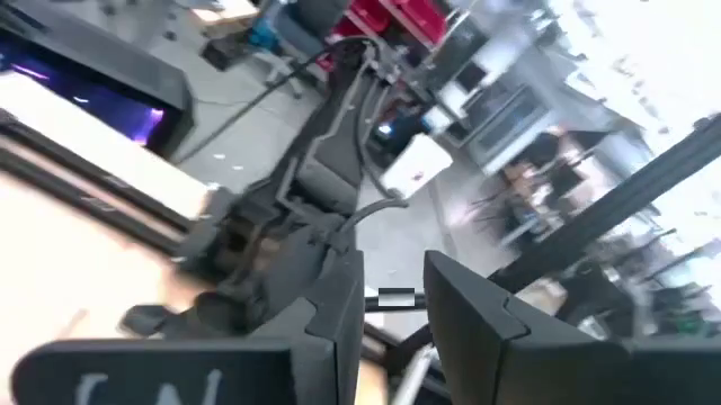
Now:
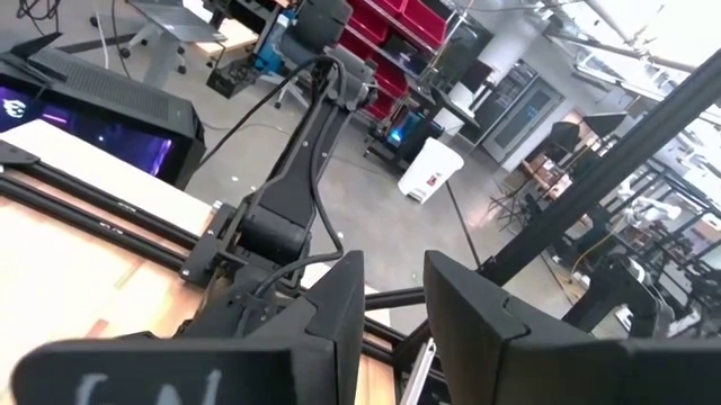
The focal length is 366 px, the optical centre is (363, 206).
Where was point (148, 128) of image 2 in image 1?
[136, 95]
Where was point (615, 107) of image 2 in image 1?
[597, 124]
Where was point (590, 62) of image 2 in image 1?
[577, 78]
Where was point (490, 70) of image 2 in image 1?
[483, 72]
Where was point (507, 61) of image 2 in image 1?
[500, 66]
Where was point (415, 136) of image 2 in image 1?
[404, 131]
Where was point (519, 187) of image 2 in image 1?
[498, 192]
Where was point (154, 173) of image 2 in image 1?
[142, 144]
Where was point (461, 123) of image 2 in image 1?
[449, 122]
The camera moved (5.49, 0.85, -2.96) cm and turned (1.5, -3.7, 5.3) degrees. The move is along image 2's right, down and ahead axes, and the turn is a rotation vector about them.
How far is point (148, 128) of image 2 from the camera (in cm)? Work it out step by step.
Match in image 1: (136, 95)
Lens distortion: small
With the camera's turn undone = (136, 95) rotated by (-1.5, 3.7, -5.3) degrees = (161, 129)
Parallax in x = 161 - 148 = 13 px
Pixels from centre = 161 - 363 = -202 px
Depth = (focal length * move right - pixels from centre * move ahead) / parallax = (366 * 5.49 - (-202) * (-2.96)) / 13 = (2009.34 - 597.92) / 13 = 1411.42 / 13 = 108.6 cm
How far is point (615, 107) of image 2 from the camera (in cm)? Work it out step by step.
Match in image 1: (597, 124)
Lens distortion: small
With the camera's turn undone = (597, 124) rotated by (-1.5, 3.7, -5.3) degrees = (621, 107)
Parallax in x = 621 - 615 = 6 px, too small to triangulate
Depth by eye: about 463.5 cm
